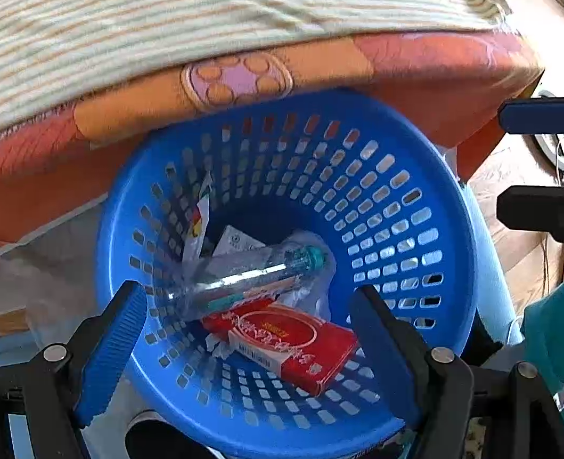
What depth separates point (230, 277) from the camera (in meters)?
0.307

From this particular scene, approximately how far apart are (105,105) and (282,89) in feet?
0.282

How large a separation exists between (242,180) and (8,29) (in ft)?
0.860

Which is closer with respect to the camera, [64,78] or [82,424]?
[82,424]

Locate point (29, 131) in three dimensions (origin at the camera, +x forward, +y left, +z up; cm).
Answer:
(11.5, 11.8, 4.4)

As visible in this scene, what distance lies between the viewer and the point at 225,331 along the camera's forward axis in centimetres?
28.8

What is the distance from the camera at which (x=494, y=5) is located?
0.220 meters

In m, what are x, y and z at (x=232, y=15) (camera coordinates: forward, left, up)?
(0.148, 0.024, 0.115)

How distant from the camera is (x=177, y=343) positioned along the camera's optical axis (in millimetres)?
251

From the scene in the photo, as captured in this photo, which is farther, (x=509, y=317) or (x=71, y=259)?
(x=509, y=317)

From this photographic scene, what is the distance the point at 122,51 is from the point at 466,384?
0.187 meters

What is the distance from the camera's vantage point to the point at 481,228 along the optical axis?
0.503 metres

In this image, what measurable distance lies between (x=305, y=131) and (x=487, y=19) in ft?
0.727

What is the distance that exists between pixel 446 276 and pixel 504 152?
1.853 ft

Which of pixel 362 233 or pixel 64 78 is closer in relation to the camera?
pixel 64 78

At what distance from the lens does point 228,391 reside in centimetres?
23.7

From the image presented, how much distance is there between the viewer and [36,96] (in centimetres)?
11.5

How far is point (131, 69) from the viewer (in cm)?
12.9

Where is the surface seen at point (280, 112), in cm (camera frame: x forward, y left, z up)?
(23.8, 0.0, 8.9)

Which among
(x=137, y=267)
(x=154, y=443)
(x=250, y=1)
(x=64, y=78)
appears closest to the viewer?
(x=64, y=78)

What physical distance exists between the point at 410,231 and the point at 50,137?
0.270 meters

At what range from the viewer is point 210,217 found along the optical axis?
37.0cm

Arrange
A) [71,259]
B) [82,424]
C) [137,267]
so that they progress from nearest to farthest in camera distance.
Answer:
[82,424], [137,267], [71,259]
